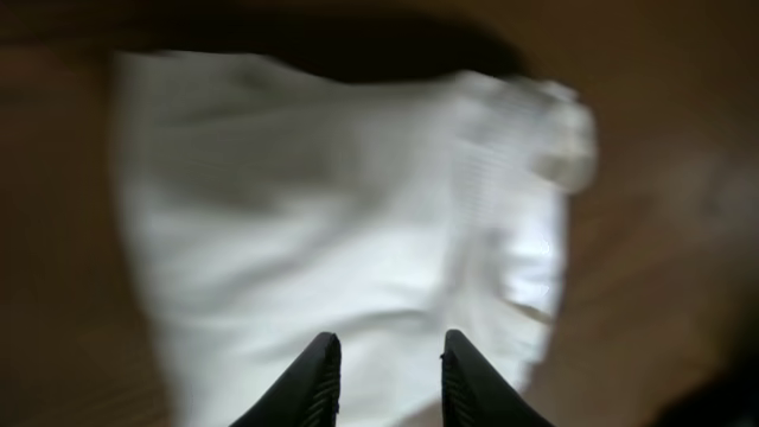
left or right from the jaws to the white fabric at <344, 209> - left
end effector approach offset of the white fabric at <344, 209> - 11.6 centimeters
